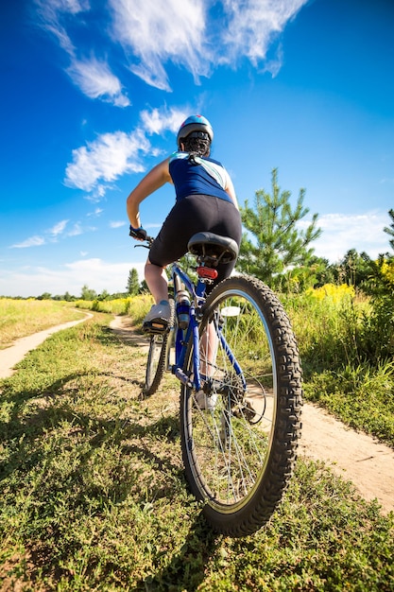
From this vantage point, how far off is the black cycling shorts near (194, 223) in cm? Format: JSON
=> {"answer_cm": 157}
need width of the blue and white helmet near (195, 127)
(in cm) Format: JSON
=> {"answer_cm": 19}
Tell me if the black cycling shorts near (194, 223) is wider than 18 cm. Format: JSON
=> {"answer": true}
Estimate the true distance between the blue and white helmet near (195, 127) and the black cycling shorts near (194, 223). (in cm) Format: JSON
=> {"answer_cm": 71}
